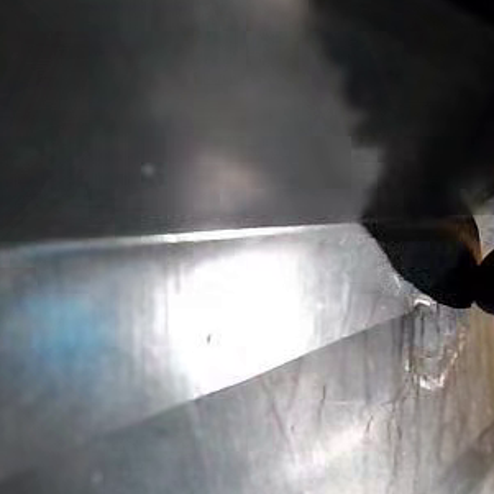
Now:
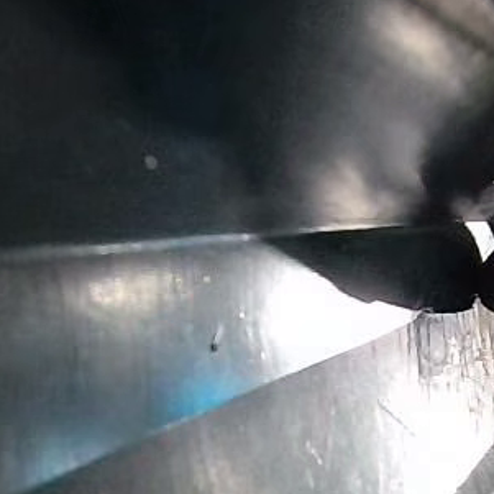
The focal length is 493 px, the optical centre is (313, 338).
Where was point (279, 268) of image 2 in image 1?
moved
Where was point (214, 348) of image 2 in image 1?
moved
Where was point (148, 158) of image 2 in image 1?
on the gripper
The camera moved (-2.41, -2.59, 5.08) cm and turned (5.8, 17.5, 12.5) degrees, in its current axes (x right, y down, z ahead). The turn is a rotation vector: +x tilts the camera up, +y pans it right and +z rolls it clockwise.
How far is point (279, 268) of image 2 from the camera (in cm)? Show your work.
In image 1: it moved, so can't triangulate
Depth ≈ 7.3 cm
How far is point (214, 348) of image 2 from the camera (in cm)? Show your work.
In image 1: it moved, so can't triangulate
Depth ≈ 6.4 cm
